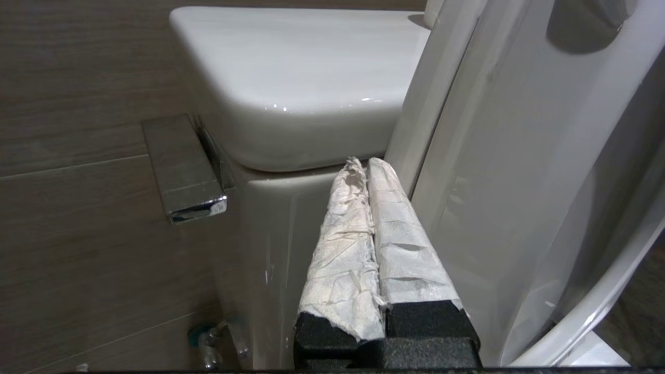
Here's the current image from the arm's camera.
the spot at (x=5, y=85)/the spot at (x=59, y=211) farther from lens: the spot at (x=59, y=211)
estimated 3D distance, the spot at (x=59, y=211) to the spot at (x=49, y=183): 3.7cm
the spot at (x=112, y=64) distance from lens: 31.0cm
